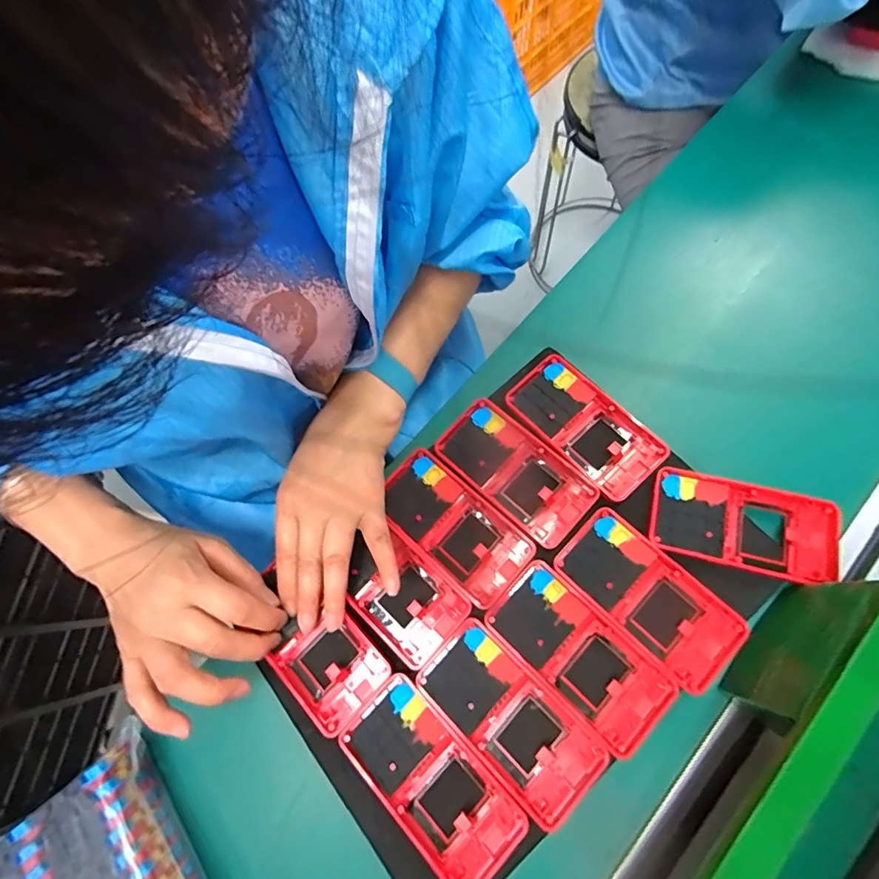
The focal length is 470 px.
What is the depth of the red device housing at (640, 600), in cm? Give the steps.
Endpoints: (576, 533), (726, 666)
Real size ≈ 14.2 cm
Size in the image = √((726 − 576)² + (666 − 533)²) = 200 px
Distance from the camera = focal length × real size / size in the image = 470 × 14.2 / 200 = 33.4 cm
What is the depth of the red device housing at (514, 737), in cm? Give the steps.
Endpoints: (441, 648), (583, 796)
Real size ≈ 13.7 cm
Size in the image = √((583 − 441)² + (796 − 648)²) = 205 px
Distance from the camera = focal length × real size / size in the image = 470 × 13.7 / 205 = 31.4 cm
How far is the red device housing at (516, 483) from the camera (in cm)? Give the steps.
Endpoints: (456, 420), (576, 525)
Real size ≈ 12.6 cm
Size in the image = √((576 − 456)² + (525 − 420)²) = 159 px
Distance from the camera = focal length × real size / size in the image = 470 × 12.6 / 159 = 37.2 cm
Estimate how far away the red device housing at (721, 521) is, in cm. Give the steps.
Endpoints: (651, 507), (838, 547)
Real size ≈ 13.8 cm
Size in the image = √((838 − 651)² + (547 − 507)²) = 191 px
Distance from the camera = focal length × real size / size in the image = 470 × 13.8 / 191 = 34.0 cm
